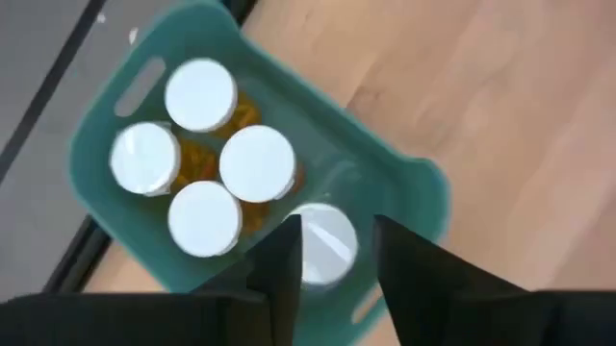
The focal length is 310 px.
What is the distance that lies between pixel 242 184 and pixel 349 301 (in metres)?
0.10

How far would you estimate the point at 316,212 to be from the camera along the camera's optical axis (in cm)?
17.1

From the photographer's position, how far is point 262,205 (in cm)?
23.9

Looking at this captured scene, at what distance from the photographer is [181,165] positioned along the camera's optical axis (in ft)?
0.78

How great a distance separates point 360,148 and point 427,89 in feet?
0.23

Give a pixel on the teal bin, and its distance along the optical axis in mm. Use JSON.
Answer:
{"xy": [423, 187], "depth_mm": 178}

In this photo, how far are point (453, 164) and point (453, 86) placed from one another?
0.194 ft

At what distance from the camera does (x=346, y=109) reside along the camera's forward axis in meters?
0.24

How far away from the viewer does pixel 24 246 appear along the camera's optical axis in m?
0.29

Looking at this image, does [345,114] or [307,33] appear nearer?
[345,114]

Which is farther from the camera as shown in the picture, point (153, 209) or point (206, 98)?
point (153, 209)

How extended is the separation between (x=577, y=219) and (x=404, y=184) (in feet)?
0.40

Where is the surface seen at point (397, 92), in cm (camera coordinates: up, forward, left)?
(6.3, 23.7, -6.6)

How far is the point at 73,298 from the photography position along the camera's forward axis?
0.04 meters

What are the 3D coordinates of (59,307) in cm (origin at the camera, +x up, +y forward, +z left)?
(-1.5, 3.5, 2.9)

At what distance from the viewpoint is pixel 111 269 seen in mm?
266

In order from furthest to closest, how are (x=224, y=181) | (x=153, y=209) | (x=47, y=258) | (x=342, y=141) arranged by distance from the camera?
(x=47, y=258) → (x=342, y=141) → (x=153, y=209) → (x=224, y=181)

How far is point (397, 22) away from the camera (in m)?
0.24
